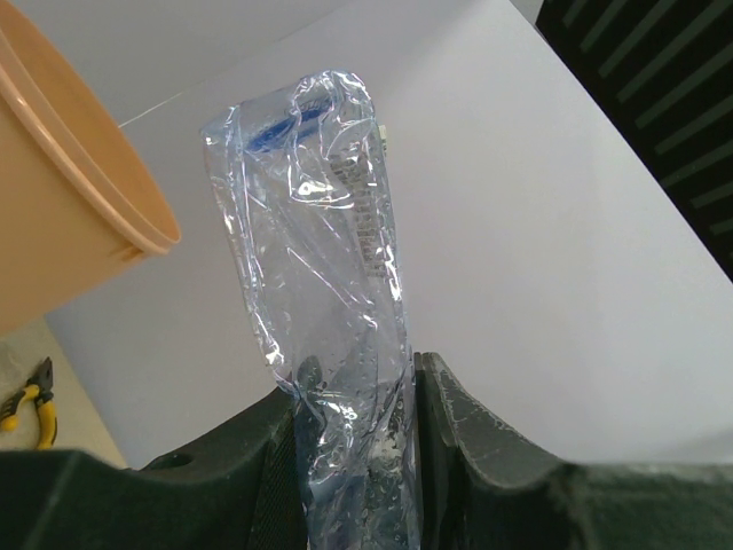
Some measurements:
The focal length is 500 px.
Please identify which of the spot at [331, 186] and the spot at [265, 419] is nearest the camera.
The spot at [265, 419]

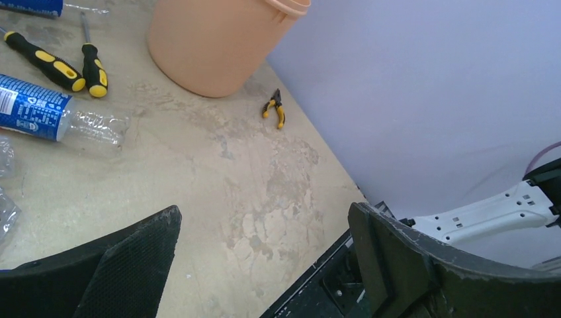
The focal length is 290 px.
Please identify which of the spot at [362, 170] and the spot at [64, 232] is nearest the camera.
The spot at [64, 232]

